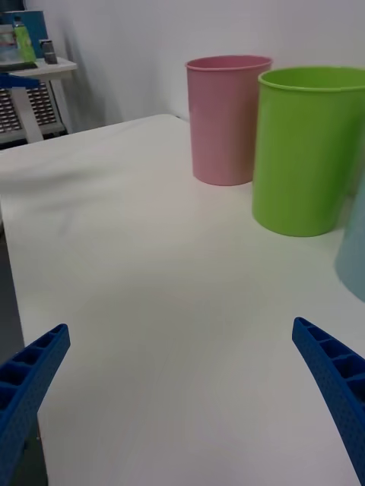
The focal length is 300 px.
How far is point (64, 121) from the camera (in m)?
2.84
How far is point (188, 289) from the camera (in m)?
0.41
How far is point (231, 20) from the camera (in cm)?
66.6
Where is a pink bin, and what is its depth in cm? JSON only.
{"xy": [223, 122], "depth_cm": 55.8}
